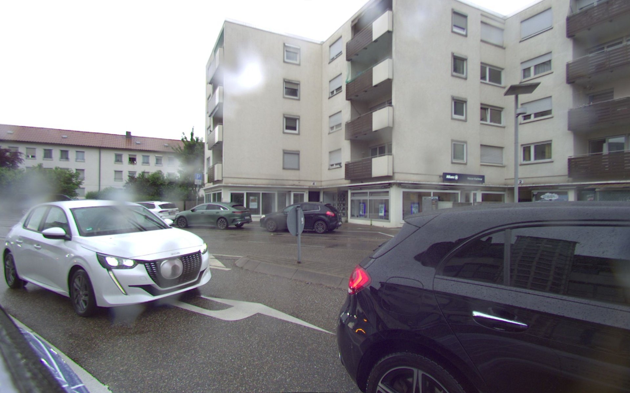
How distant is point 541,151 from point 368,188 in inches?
585

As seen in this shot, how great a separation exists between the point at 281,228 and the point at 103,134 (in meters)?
50.9

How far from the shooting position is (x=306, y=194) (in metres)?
26.4

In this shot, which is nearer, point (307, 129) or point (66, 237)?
point (66, 237)

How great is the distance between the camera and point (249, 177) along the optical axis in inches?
958

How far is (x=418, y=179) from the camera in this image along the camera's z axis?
64.5 feet

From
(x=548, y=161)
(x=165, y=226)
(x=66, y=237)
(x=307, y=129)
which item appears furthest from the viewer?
(x=307, y=129)

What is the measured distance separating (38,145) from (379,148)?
49.1 metres

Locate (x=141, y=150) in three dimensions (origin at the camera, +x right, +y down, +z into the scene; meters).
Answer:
(-26.85, -6.94, 52.26)

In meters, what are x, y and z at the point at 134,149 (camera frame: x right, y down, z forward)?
(-27.89, -7.04, 52.03)

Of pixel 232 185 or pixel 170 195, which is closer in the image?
pixel 232 185

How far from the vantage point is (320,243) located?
1214 centimetres

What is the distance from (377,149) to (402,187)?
4805 mm

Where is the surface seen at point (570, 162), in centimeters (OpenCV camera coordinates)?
(1539, -188, 1935)

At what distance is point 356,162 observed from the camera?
21682mm

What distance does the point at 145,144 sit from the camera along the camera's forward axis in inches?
2165

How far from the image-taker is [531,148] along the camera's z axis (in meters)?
24.6

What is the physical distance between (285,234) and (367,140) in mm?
10585

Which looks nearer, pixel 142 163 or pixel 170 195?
pixel 170 195

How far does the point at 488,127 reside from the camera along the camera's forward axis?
22.5 metres

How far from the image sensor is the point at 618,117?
1729 cm

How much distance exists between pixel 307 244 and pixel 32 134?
5550cm

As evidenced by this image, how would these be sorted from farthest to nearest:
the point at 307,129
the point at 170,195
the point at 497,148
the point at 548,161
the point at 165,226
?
the point at 170,195 → the point at 307,129 → the point at 497,148 → the point at 548,161 → the point at 165,226
